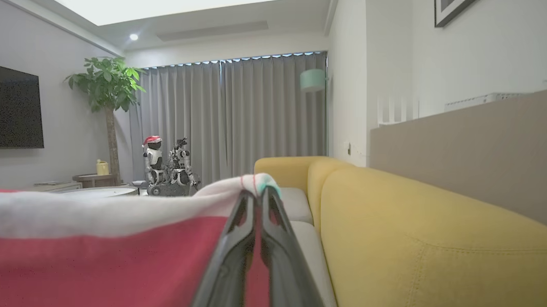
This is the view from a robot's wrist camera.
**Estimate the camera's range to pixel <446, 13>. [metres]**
1.20 meters

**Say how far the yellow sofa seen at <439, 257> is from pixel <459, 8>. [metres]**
1.20 meters

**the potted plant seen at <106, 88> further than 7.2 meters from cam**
no

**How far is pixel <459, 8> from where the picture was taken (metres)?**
1.13 meters

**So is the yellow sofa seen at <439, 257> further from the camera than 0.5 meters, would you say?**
no

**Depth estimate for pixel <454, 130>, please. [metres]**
0.76 meters

